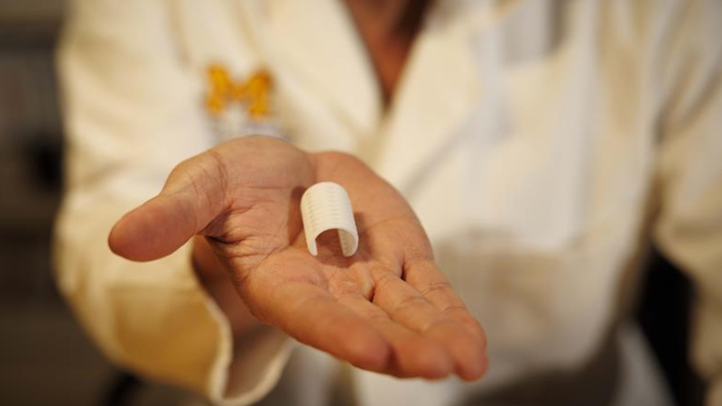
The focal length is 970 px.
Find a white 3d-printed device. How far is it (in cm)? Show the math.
Location: (328, 216)
Edges: (313, 185), (347, 255)
Span in pixels = √((347 - 313)² + (255 - 185)²) = 78 px
Physical span ≈ 2.6 cm
Distance from the camera = focal length × physical span / span in pixels = 970 × 2.6 / 78 = 32.3 cm
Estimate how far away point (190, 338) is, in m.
0.448
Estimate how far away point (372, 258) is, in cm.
32.5
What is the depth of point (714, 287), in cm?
46.3
